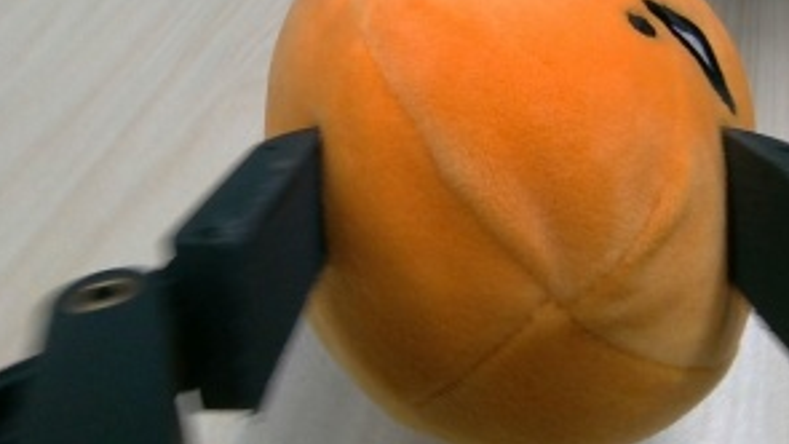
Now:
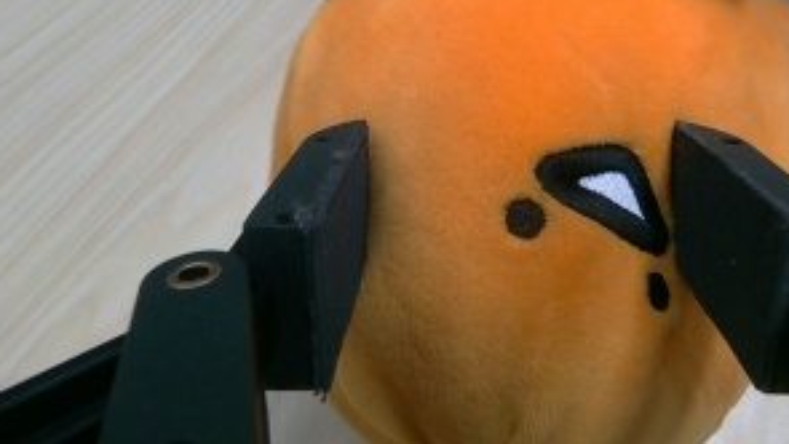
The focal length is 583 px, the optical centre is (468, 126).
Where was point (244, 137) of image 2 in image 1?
[164, 215]
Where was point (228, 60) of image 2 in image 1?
[148, 132]
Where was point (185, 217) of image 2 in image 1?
hidden
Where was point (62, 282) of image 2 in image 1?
out of view
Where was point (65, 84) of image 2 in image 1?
out of view
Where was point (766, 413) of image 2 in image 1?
out of view
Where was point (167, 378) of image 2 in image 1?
on the gripper
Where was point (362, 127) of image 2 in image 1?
moved
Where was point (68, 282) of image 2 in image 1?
out of view
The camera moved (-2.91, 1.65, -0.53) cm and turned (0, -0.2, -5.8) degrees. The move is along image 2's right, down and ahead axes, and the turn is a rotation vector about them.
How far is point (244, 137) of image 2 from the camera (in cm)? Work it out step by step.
In image 1: (164, 215)
Lens distortion: small
With the camera's turn undone = (164, 215) rotated by (0, 0.2, 5.8) degrees = (159, 184)
Parallax in x = 159 - 244 = -85 px
Pixels from centre = 159 - 468 = -309 px
Depth = (focal length × move right - pixels from centre × move ahead) / parallax = (583 × (-2.91) - (-309) × (-0.53)) / (-85) = (-1696.53 - 163.77) / (-85) = -1860.3 / (-85) = 21.9 cm
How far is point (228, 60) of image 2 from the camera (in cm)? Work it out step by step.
In image 1: (148, 132)
Lens distortion: small
With the camera's turn undone = (148, 132) rotated by (0, 0.2, 5.8) degrees = (152, 100)
Parallax in x = 152 - 228 = -76 px
Pixels from centre = 152 - 468 = -316 px
Depth = (focal length × move right - pixels from centre × move ahead) / parallax = (583 × (-2.91) - (-316) × (-0.53)) / (-76) = (-1696.53 - 167.48) / (-76) = -1864.01 / (-76) = 24.5 cm
